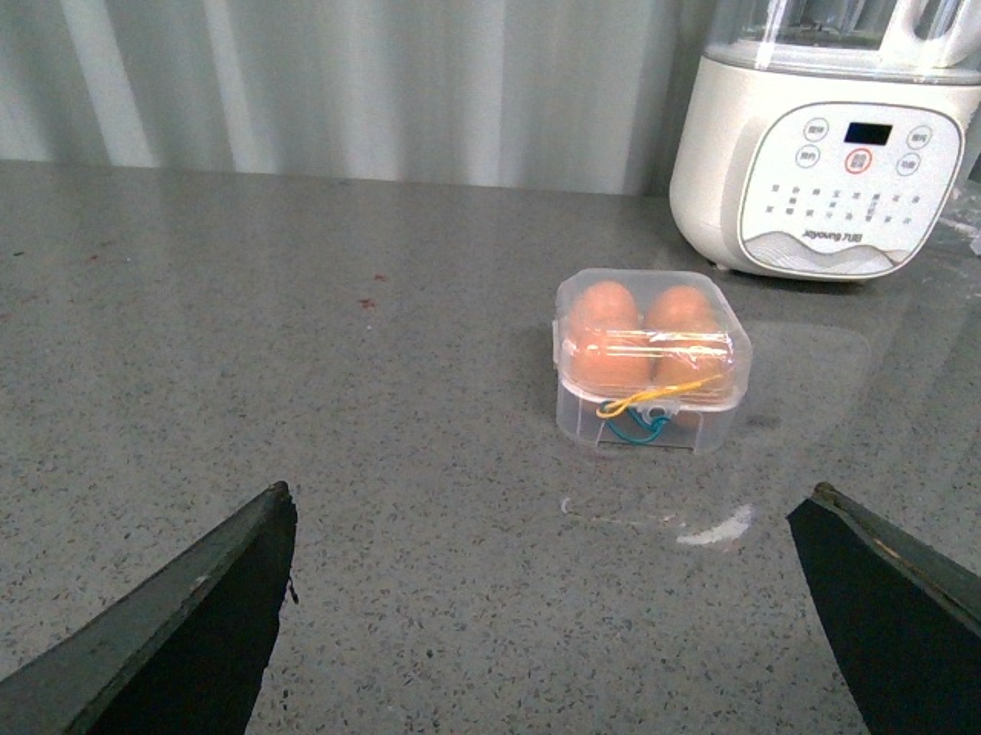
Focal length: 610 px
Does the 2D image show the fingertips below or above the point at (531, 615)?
Above

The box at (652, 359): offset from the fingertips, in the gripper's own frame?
74 millimeters to the right; 78 millimeters down; 195 millimeters forward

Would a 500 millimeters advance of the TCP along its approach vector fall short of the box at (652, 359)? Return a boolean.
False

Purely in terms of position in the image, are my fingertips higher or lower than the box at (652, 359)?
Lower

